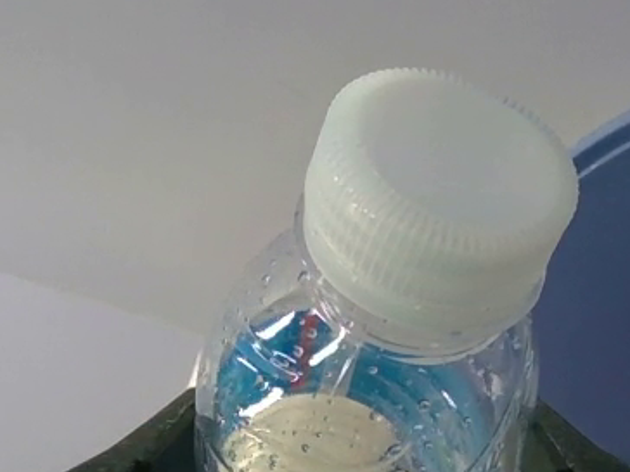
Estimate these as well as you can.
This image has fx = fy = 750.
Operator: Where should a robot be, right or left of the white cap near [440, 173], to pull it away from the side edge of the picture it's nearest?
a) left
b) right
Robot: a) left
Operator: To find the white cap near [440, 173] in a copy of this photo flipped top-to-bottom, should you look on the left or right?
a) left
b) right
Robot: b) right
